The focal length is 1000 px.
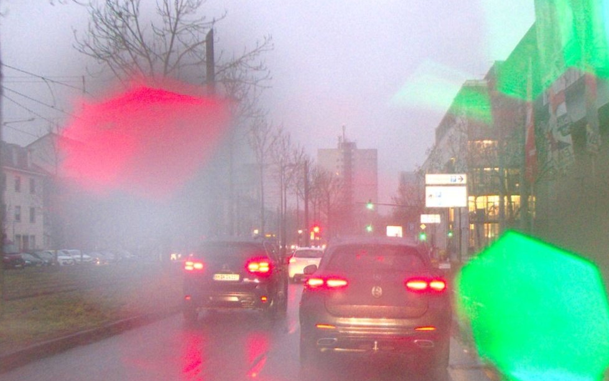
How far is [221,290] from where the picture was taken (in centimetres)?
1937

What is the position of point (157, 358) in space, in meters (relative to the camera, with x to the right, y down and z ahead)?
(-1.95, 2.13, 13.51)

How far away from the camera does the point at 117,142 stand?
69159mm

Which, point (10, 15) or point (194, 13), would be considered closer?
point (10, 15)

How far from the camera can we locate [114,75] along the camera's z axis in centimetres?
2856

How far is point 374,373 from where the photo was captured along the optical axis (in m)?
11.3

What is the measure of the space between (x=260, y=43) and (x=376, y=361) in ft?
64.5

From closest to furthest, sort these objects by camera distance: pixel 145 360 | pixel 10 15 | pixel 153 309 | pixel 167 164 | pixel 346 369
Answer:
1. pixel 346 369
2. pixel 145 360
3. pixel 10 15
4. pixel 153 309
5. pixel 167 164

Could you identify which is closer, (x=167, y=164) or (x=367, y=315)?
(x=367, y=315)

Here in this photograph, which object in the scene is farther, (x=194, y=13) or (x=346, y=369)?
(x=194, y=13)

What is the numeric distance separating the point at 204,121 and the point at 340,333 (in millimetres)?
31915

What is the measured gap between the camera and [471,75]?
48.4 metres

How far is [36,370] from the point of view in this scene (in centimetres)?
1241

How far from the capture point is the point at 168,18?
1116 inches

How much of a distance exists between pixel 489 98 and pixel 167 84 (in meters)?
22.8

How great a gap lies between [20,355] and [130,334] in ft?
15.0

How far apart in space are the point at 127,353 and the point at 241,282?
532 cm

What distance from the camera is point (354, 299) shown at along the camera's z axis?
11.4 metres

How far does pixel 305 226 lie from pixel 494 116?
31766 millimetres

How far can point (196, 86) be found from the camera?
29526mm

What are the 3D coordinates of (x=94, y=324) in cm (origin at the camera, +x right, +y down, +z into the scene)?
(-353, 216, 1730)

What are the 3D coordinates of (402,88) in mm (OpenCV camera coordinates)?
(4773, -4716, 48868)

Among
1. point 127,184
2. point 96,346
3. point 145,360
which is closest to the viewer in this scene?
point 145,360
